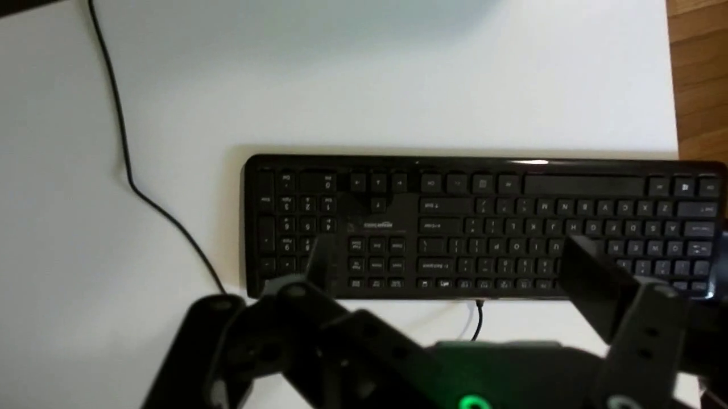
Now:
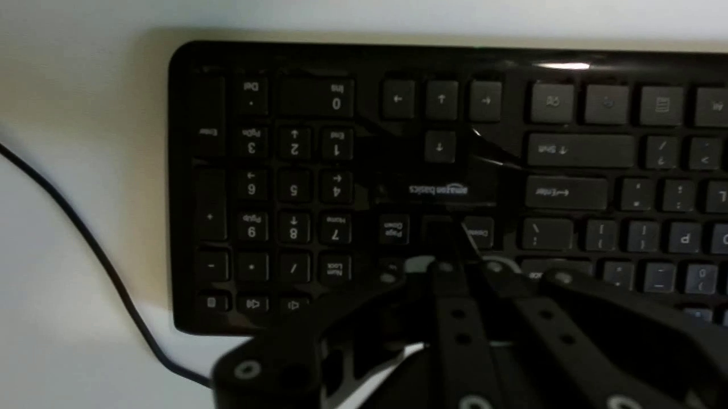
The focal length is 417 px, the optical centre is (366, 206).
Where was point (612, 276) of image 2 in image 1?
[462, 265]
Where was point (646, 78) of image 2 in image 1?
[476, 170]
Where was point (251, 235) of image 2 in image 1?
[287, 249]
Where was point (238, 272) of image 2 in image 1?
[280, 267]
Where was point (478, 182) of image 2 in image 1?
[397, 221]
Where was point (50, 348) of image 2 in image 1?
[175, 309]
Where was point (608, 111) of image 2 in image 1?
[458, 187]
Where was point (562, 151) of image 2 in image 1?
[436, 206]
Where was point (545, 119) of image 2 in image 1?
[427, 191]
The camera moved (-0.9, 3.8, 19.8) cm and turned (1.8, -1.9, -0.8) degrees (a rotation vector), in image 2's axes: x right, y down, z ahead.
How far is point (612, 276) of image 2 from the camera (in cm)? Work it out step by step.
Match in image 1: (462, 265)
Lens distortion: small
Without the rotation = (462, 265) rotated by (-1.8, 1.9, 0.8) degrees = (476, 280)
Disparity in x = 476 − 612 = -136 px
Pixels from centre = 476 − 366 = 110 px
Depth = (focal length × move right − pixels from centre × move ahead) / disparity = (417 × (-0.9) − 110 × 19.8) / (-136) = (-375.3 − 2178) / (-136) = -2553.3 / (-136) = 18.8 cm
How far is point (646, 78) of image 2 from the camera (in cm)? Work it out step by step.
Match in image 1: (476, 170)
Lens distortion: small
Without the rotation = (476, 170) rotated by (-1.8, 1.9, 0.8) degrees = (491, 185)
Disparity in x = 491 − 646 = -155 px
Pixels from centre = 491 − 366 = 125 px
Depth = (focal length × move right − pixels from centre × move ahead) / disparity = (417 × (-0.9) − 125 × 19.8) / (-155) = (-375.3 − 2475) / (-155) = -2850.3 / (-155) = 18.4 cm
